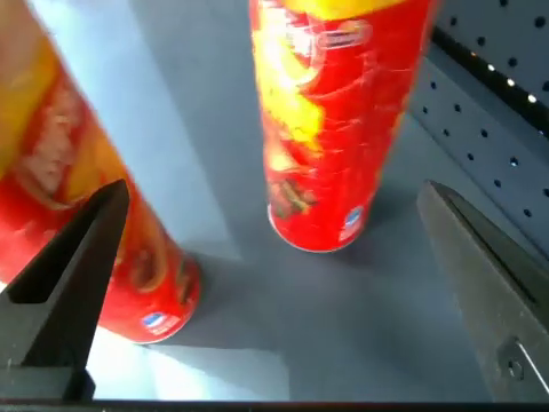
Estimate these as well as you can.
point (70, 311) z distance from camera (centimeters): 8.1
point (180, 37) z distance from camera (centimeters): 38.4
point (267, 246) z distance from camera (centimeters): 25.6
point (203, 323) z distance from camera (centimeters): 23.2
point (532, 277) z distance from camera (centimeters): 8.7
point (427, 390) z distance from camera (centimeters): 21.0
